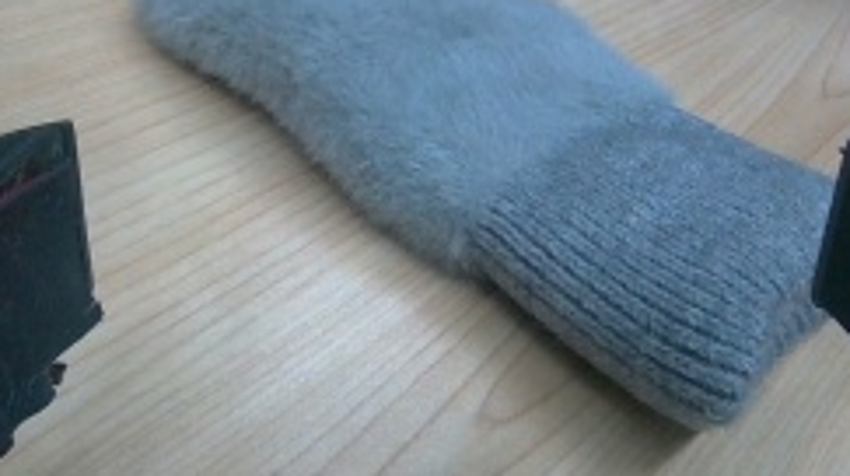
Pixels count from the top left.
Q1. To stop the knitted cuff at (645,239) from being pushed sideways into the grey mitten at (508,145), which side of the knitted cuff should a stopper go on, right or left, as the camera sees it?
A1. Left

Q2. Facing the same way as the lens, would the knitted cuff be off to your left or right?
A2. Right

